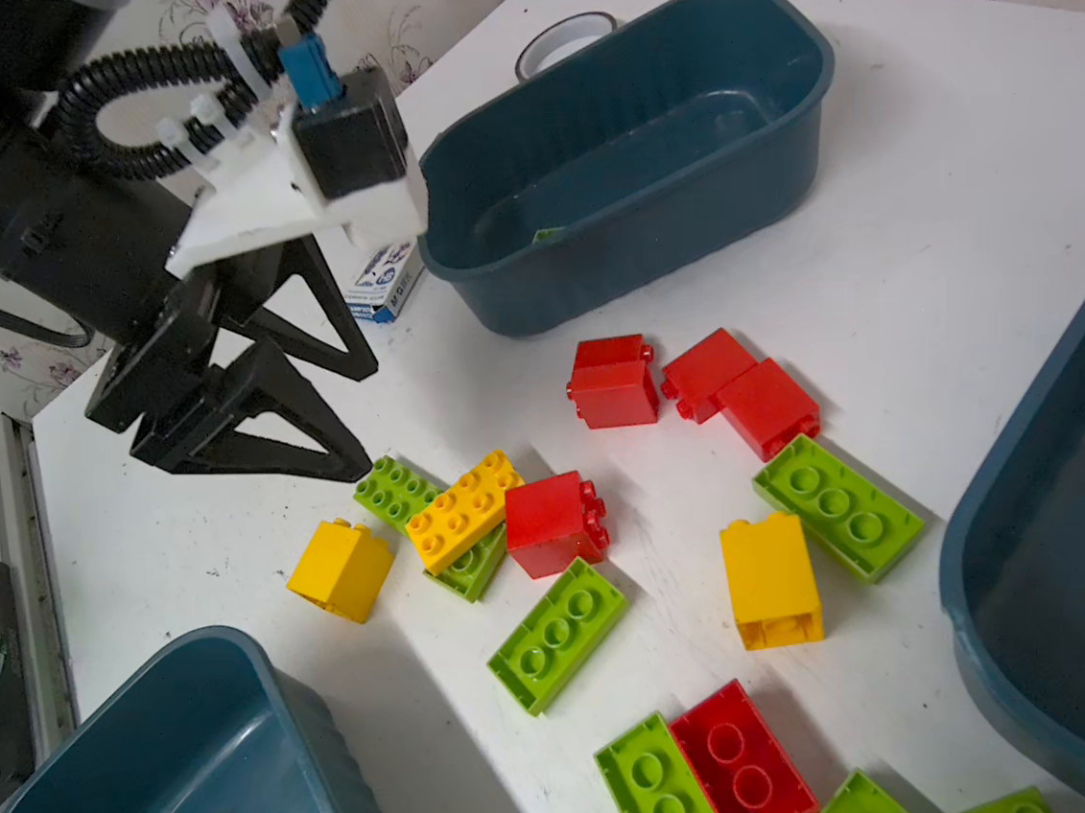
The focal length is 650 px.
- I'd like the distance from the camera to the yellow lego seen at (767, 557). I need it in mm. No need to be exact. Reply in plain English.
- The camera depth at the yellow lego seen at (767, 557) is 253 millimeters.
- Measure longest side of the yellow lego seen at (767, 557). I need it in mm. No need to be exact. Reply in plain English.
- The true length of the yellow lego seen at (767, 557), not its pixel size, is 47 millimeters.
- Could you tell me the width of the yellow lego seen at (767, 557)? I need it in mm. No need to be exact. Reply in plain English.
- Measured across, the yellow lego seen at (767, 557) comes to 31 millimeters.
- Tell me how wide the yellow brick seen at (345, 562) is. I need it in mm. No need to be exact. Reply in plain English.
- Edge to edge, the yellow brick seen at (345, 562) spans 43 millimeters.
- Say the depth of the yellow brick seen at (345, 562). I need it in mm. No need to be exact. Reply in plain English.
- The camera sees the yellow brick seen at (345, 562) at a depth of 336 millimeters.
